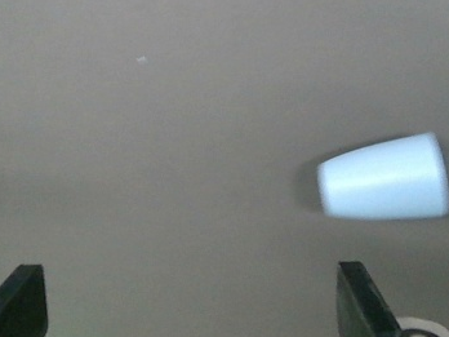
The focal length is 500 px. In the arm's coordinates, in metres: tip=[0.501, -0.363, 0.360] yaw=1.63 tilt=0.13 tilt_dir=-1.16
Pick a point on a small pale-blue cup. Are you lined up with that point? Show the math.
Small pale-blue cup: at (394, 178)
Where the gripper would land: (258, 118)
Offset right in the image ≈ 0.133 m
Offset up in the image ≈ -0.055 m
Image right, in the arm's axes = (cos(yaw), sin(yaw)) = (cos(1.63), sin(1.63)) = (-0.059, 0.998)
Image up, in the arm's axes = (-sin(yaw), cos(yaw)) = (-0.998, -0.059)
Move = offset right × image right + offset up × image up = 0.133 × (-0.059, 0.998) + (-0.055) × (-0.998, -0.059) = (0.047, 0.136) m
New position = tip + move = (0.501, -0.363) + (0.047, 0.136) = (0.548, -0.227) m
Distance to move = √(0.047² + 0.136²) = 0.144 m
Lined up (within 0.02 m)? 0.144 ≥ 0.02, so no
